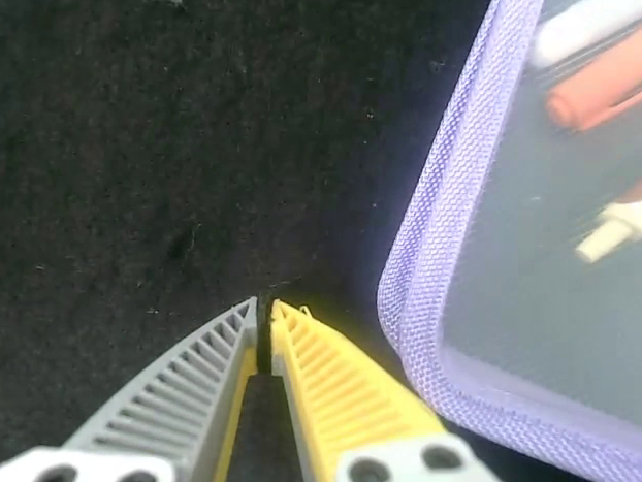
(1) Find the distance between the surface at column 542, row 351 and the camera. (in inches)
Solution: 5.4 inches
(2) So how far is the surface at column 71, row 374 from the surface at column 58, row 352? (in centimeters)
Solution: 0.8 centimeters
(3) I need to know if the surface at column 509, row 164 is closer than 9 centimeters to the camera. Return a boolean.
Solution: false
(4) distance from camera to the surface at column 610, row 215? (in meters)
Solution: 0.137 meters
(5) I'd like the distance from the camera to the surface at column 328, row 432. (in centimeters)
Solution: 8.7 centimeters
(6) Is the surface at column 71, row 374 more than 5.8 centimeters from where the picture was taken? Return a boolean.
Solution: true
